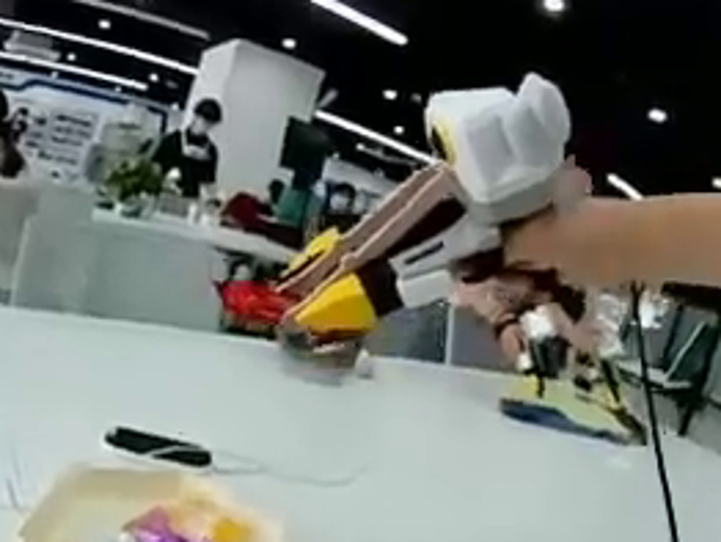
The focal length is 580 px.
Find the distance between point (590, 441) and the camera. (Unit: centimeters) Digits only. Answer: 119.8
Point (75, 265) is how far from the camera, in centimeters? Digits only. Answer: 103.8
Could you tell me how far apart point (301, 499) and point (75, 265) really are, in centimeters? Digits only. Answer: 71.5
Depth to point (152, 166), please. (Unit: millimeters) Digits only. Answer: 3216
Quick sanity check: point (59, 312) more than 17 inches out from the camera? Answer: Yes.
